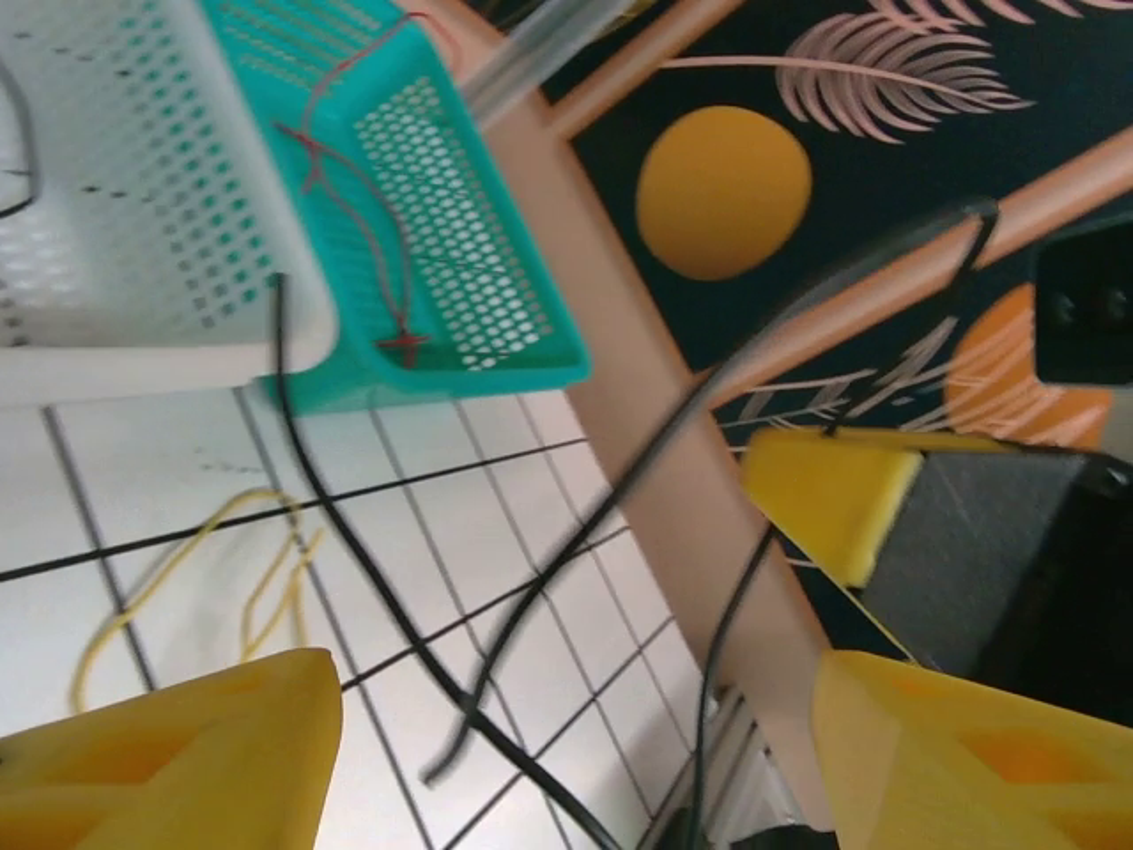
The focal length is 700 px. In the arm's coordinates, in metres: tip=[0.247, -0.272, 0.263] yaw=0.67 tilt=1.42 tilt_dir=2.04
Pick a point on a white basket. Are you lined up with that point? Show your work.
White basket: pixel (154, 234)
Where the gripper would land if lowered vertically: below the image
Gap right in the image ≈ -0.076 m
Gap up in the image ≈ 0.273 m
Image right, in the arm's axes = (cos(yaw), sin(yaw)) = (cos(0.67), sin(0.67)) = (0.784, 0.621)
Image up, in the arm's axes = (-sin(yaw), cos(yaw)) = (-0.621, 0.784)
Move = gap right × image right + gap up × image up = -0.076 × (0.784, 0.621) + 0.273 × (-0.621, 0.784) = (-0.229, 0.167) m
Goal = tip + move = (0.247, -0.272) + (-0.229, 0.167) = (0.018, -0.105) m
Distance to move = √((-0.229)² + 0.167²) = 0.283 m
Lined up (within 0.02 m)? 0.283 ≥ 0.02, so no
